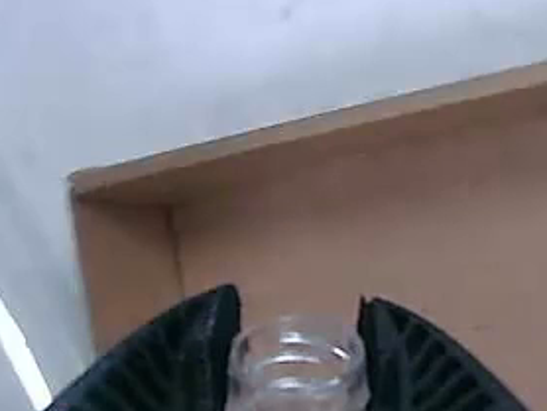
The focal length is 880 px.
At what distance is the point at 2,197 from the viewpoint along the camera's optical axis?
284mm

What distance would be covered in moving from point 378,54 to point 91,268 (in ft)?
0.317

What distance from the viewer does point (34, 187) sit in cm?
28.1

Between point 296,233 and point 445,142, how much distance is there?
4.9cm

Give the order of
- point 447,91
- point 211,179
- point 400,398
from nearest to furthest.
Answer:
point 400,398, point 447,91, point 211,179

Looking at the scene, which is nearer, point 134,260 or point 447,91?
point 447,91

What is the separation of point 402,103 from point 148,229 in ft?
0.309

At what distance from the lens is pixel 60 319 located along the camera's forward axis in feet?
0.905

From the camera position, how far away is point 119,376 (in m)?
0.114

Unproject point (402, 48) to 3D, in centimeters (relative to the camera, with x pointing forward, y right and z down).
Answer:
(24.3, 3.5, -4.3)

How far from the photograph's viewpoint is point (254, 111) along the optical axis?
0.258 metres

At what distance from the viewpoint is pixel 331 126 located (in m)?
0.196

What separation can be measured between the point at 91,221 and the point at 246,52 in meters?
0.067

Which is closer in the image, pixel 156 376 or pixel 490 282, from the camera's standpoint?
pixel 156 376

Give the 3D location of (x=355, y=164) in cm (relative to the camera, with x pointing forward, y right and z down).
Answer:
(24.6, 2.3, -1.1)

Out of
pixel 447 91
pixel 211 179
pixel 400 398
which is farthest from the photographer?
pixel 211 179

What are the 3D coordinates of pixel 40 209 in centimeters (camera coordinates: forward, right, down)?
(28.0, -7.2, 0.1)

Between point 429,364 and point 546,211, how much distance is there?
12.1 cm

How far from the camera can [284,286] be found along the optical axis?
0.252m

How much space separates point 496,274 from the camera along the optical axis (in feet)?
0.763

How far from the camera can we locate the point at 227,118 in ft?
0.854

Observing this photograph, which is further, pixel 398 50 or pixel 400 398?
pixel 398 50
